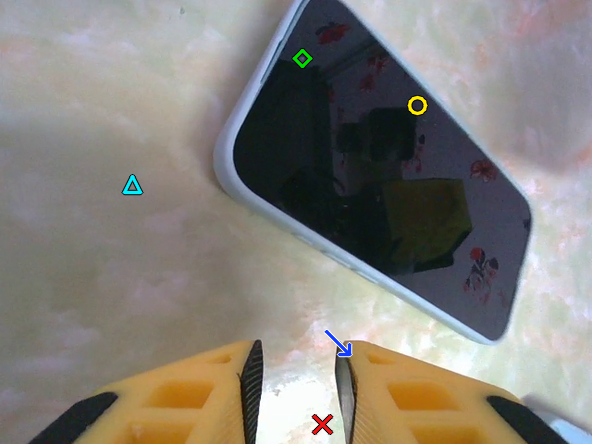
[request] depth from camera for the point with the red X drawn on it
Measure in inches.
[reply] 4.7 in
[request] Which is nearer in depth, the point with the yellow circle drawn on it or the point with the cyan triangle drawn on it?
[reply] The point with the cyan triangle drawn on it
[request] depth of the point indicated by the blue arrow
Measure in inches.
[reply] 3.2 in
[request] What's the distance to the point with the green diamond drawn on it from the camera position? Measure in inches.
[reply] 4.2 in
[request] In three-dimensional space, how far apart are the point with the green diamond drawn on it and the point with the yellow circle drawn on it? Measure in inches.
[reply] 2.0 in
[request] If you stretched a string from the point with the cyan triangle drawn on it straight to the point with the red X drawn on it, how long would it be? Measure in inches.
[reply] 3.8 in
